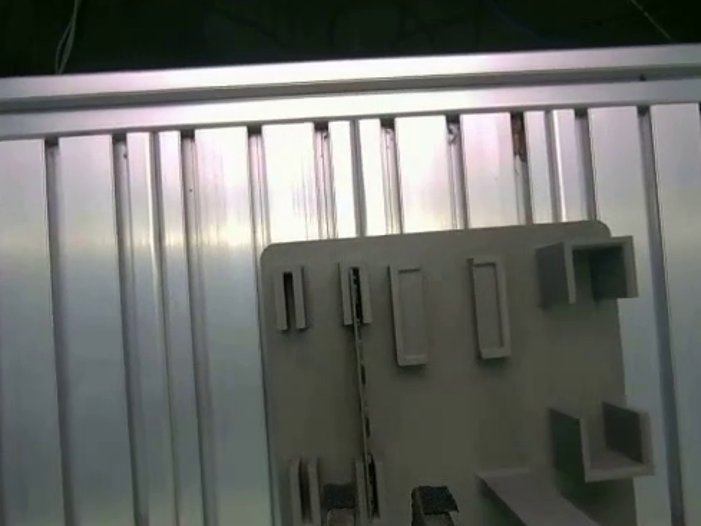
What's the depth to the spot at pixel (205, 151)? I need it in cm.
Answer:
About 33.9 centimeters from the camera.
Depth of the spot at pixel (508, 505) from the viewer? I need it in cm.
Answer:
Looks like 27.5 centimeters.
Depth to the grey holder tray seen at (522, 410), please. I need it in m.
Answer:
The camera is 0.325 meters from the grey holder tray seen at (522, 410).
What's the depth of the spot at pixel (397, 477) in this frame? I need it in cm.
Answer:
I'd estimate 31.9 centimeters.
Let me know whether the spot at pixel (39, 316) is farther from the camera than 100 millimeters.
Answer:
Yes.
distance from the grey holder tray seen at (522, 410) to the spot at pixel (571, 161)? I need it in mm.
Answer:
approx 153 millimeters
